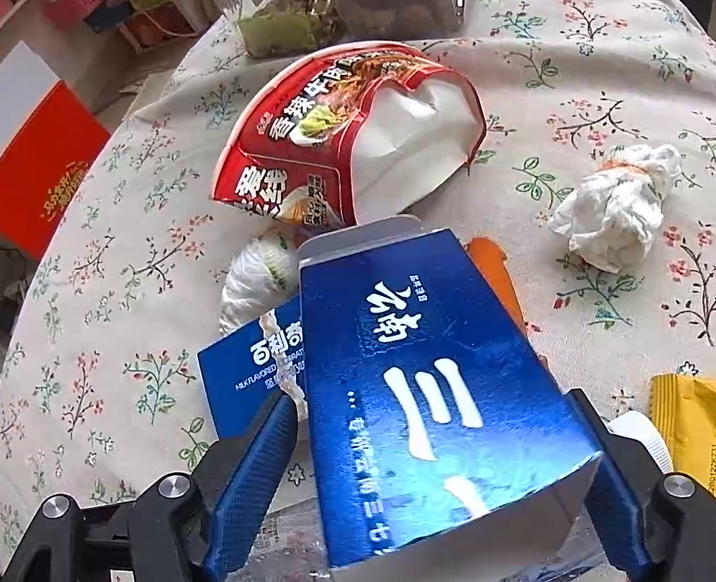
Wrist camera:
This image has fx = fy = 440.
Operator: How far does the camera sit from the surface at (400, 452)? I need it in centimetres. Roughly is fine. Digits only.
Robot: 8
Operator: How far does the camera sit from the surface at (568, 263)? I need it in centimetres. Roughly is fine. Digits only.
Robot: 18
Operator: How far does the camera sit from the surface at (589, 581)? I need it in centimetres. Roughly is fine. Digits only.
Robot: 12
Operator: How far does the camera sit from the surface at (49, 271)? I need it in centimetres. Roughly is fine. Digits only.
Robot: 32
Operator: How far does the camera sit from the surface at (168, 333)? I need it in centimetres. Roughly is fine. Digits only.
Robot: 24
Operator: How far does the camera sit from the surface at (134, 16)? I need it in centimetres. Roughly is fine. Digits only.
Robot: 99
